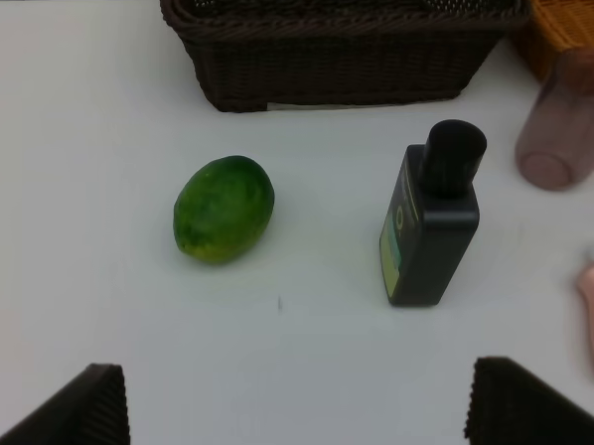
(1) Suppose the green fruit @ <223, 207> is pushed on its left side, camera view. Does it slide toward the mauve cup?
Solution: Yes
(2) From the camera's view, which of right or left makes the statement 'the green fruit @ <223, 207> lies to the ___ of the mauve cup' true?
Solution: Left
